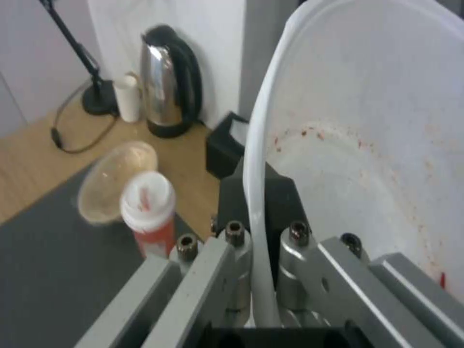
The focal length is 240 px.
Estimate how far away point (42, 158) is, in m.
0.662
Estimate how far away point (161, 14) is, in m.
0.742
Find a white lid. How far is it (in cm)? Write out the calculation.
Position in the image: (147, 202)
Opposite edges: (128, 182), (166, 221)
Size in pixels = √((166 - 128)² + (221 - 182)²) = 54 px
True size ≈ 8.9 cm
Depth = focal length · true size / size in pixels = 240 · 8.9 / 54 = 39.6 cm
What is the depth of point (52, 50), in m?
1.030
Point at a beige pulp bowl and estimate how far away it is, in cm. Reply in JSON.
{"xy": [100, 191], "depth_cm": 56.6}
